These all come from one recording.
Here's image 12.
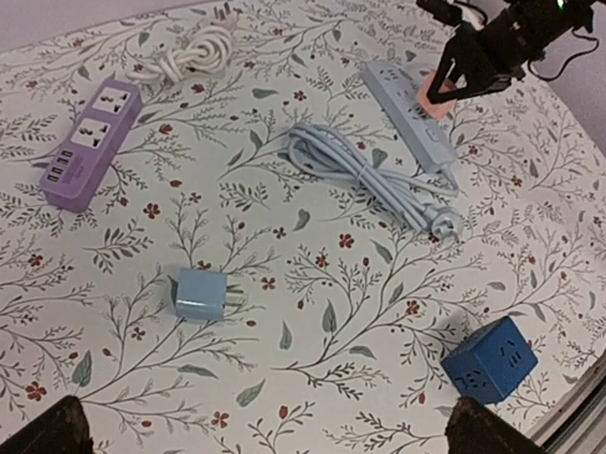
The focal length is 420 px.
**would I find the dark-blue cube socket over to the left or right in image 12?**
Right.

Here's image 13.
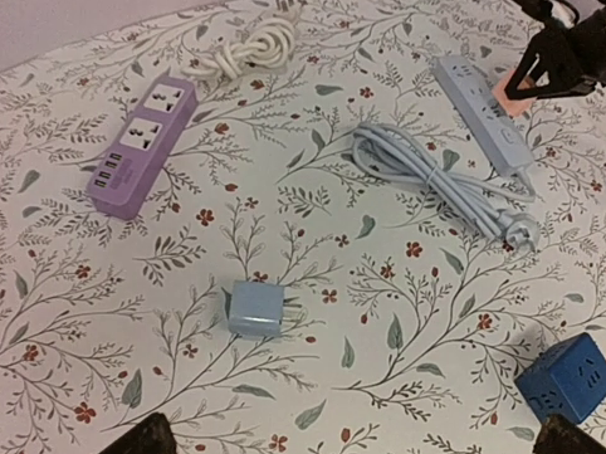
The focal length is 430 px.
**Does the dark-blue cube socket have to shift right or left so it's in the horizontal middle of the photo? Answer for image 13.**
Left.

